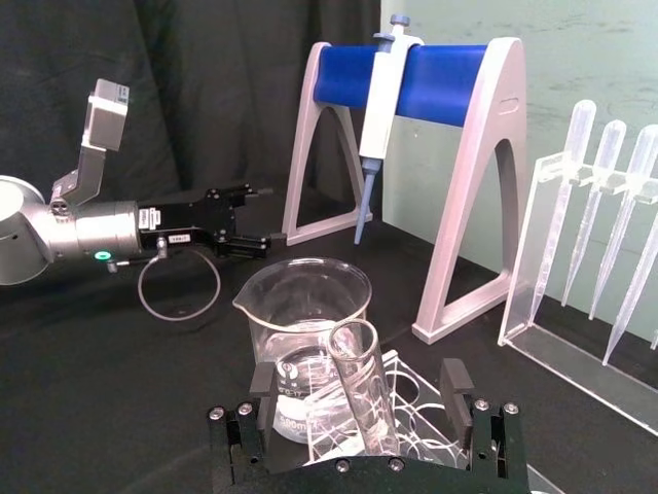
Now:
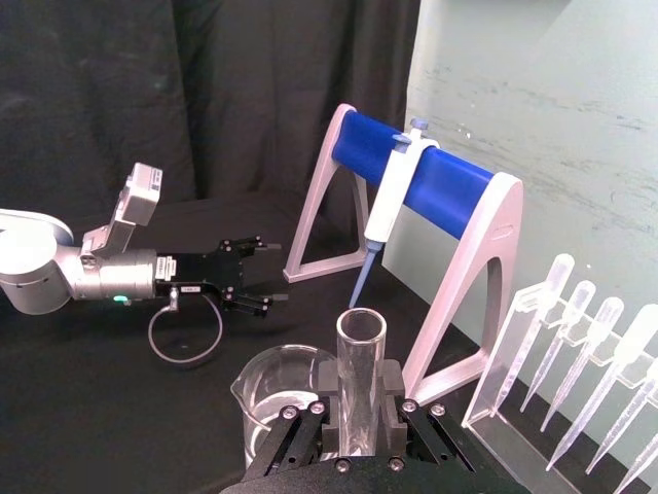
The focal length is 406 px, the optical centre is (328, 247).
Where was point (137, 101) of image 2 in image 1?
hidden
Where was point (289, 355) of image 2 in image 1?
[296, 272]
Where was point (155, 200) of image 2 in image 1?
[124, 112]
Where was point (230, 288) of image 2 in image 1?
[223, 231]
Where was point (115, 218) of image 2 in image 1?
[82, 145]
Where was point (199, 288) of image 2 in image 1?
[189, 236]
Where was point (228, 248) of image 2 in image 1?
[216, 196]
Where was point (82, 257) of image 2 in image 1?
[53, 206]
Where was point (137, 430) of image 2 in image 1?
[136, 394]
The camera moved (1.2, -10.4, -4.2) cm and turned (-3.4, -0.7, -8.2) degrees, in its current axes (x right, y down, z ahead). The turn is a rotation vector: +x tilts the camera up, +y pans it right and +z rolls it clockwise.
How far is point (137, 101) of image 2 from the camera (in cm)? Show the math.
Same point in image 1: hidden, so can't triangulate
Depth ≈ 72.7 cm
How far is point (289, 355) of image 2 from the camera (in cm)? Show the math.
Same point in image 1: (296, 272)
Lens distortion: small
Without the rotation = (296, 272) rotated by (3.4, 0.7, 8.2) degrees = (300, 243)
Shift in y = 243 − 355 = -112 px
Pixels from centre = 243 − 247 = -4 px
Depth = (focal length × move down − pixels from centre × move ahead) / shift = (406 × (-10.4) − (-4) × (-4.2)) / (-112) = (-4222.4 − 16.8) / (-112) = -4239.2 / (-112) = 37.9 cm
